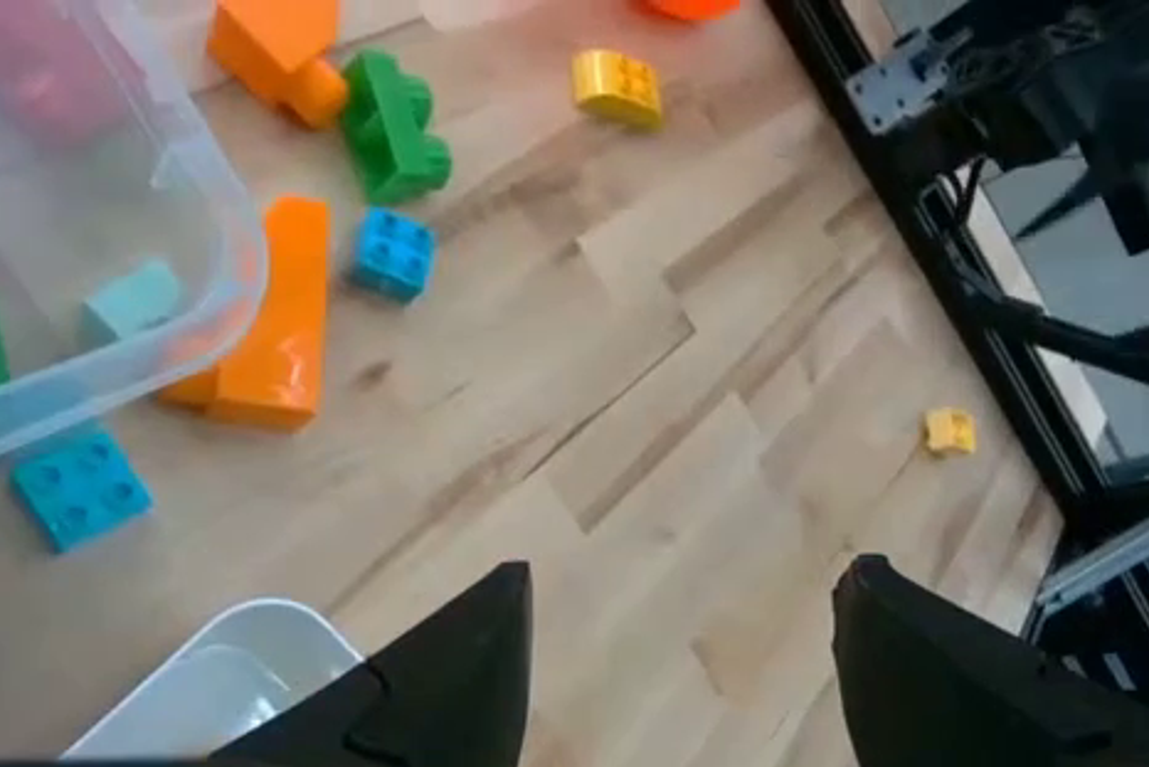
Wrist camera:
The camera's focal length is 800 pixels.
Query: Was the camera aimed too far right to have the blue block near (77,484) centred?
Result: Yes
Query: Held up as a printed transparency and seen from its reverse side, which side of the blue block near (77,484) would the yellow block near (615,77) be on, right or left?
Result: Left
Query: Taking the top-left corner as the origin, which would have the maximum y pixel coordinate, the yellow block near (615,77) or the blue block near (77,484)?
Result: The blue block
